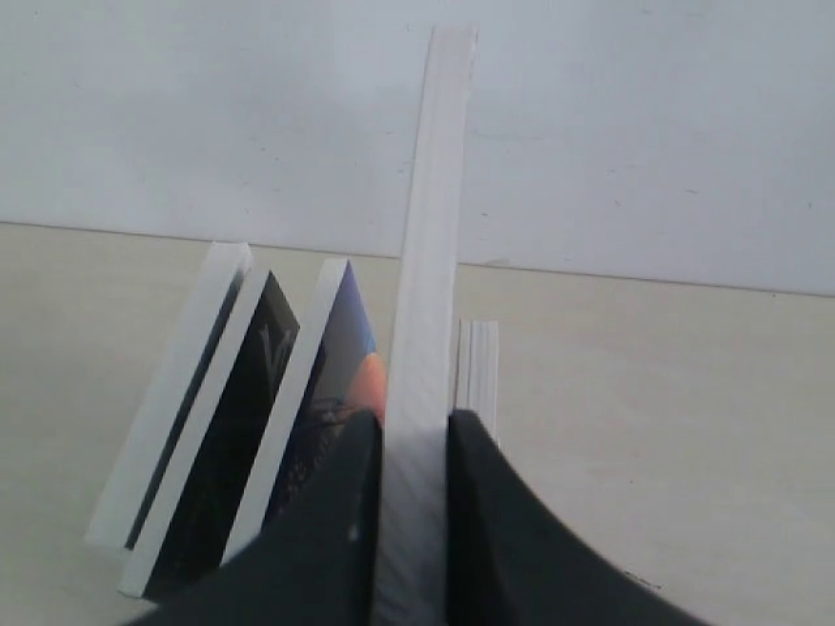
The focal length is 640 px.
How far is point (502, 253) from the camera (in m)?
0.545
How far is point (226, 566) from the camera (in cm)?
6.9
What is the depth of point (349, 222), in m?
0.545
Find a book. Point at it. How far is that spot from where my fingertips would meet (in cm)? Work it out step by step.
Where the fingertips would meet: at (412, 456), depth ≈ 12.0 cm
Book: at (184, 534), depth ≈ 25.0 cm
Forward = object depth − fingertip depth = 25.0 − 12.0 = 13.0 cm
Right of the fingertips ≈ -8.8 cm
Down from the fingertips ≈ 6.4 cm
Distance = √(forward² + right² + down²) = √(13.0² + (-8.8)² + 6.4²) = 17.0 cm
